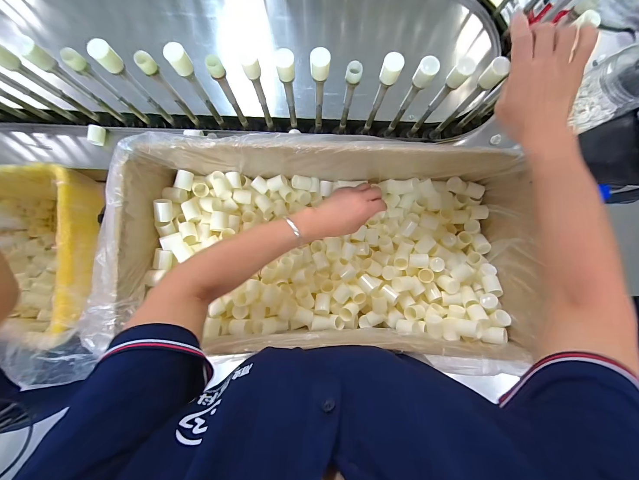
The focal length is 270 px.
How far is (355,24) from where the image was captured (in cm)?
71.4

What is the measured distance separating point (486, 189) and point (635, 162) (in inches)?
15.34

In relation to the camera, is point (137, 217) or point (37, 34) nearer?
point (137, 217)

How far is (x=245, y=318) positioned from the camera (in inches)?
18.90

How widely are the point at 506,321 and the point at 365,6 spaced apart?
77.0 cm

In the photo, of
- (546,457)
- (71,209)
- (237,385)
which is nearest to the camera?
(546,457)

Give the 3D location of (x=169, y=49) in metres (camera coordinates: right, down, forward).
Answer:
(-0.205, -0.260, 0.369)

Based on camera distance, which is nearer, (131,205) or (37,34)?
(131,205)

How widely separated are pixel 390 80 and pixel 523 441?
1.420ft

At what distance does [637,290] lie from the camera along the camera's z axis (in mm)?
851

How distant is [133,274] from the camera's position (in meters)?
0.404

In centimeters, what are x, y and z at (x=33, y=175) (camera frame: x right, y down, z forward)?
(-59.4, -13.4, 55.9)

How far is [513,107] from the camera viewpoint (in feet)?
1.167

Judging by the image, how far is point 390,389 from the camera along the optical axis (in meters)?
0.244

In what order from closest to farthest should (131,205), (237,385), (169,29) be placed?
1. (237,385)
2. (131,205)
3. (169,29)

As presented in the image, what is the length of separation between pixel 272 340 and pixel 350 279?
0.187 metres

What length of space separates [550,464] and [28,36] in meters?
1.274

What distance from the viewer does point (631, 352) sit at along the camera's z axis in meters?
0.253

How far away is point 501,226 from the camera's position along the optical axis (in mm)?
482

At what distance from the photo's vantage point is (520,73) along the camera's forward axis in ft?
1.130

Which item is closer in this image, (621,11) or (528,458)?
(528,458)

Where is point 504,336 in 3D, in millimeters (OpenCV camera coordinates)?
(302, 158, 440)

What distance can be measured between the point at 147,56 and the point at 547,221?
578 millimetres
